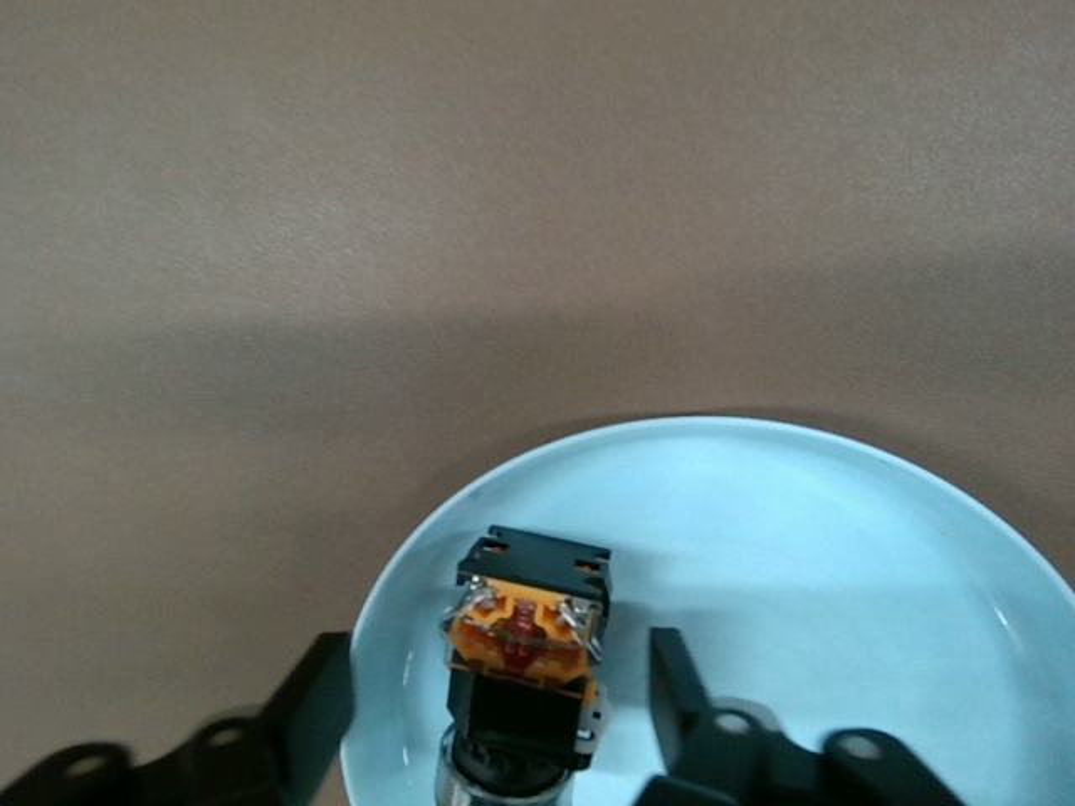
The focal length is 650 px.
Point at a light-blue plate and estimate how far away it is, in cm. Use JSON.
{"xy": [839, 554], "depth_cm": 15.3}
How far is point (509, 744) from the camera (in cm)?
14.5
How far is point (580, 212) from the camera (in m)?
0.151
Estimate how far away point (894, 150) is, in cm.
13.7
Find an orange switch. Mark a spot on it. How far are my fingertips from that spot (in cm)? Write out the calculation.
Where the fingertips would meet: at (501, 656), depth ≈ 16.4 cm
Orange switch: at (524, 654), depth ≈ 14.2 cm
Forward = object depth - fingertip depth = 14.2 - 16.4 = -2.2 cm
Right of the fingertips ≈ 0.6 cm
Down from the fingertips ≈ -0.9 cm
Straight-line distance = sqrt(forward^2 + right^2 + down^2) = sqrt((-2.2)^2 + 0.6^2 + (-0.9)^2) = 2.5 cm
